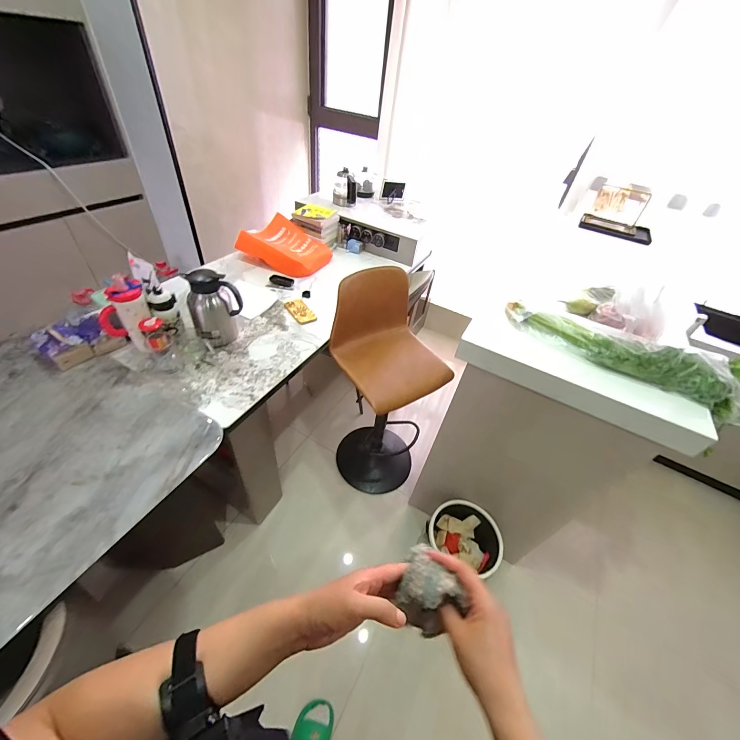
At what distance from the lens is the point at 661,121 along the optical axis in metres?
1.608

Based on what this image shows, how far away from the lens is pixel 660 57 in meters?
1.490

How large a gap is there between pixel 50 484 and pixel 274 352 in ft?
2.194

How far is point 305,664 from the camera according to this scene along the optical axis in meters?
1.119

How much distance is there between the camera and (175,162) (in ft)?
5.897

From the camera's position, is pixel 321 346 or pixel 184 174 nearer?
pixel 321 346

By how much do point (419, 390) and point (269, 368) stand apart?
1.821ft

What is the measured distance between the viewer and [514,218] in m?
2.139

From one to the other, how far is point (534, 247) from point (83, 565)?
2533 millimetres

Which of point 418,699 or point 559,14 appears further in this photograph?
point 559,14

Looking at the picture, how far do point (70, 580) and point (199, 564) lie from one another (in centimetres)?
81.6

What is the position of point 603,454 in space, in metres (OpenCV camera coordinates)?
(0.913, 0.328, 1.275)

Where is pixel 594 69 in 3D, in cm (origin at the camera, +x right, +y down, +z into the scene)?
(112.3, -150.2, 163.6)

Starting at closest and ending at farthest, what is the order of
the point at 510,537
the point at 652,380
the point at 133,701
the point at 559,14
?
1. the point at 133,701
2. the point at 652,380
3. the point at 510,537
4. the point at 559,14

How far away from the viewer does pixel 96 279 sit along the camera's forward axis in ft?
6.070

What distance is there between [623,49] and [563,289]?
45.06 inches

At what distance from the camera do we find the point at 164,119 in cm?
168.2

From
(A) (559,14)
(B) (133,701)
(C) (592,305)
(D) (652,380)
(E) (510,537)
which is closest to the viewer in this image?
(B) (133,701)

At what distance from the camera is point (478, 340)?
929mm

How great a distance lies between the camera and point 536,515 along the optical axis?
4.528 feet

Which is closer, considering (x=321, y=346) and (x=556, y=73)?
(x=321, y=346)

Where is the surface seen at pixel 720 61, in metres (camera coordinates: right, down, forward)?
(1.533, -1.349, 1.429)

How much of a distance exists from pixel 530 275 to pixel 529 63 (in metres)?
1.136
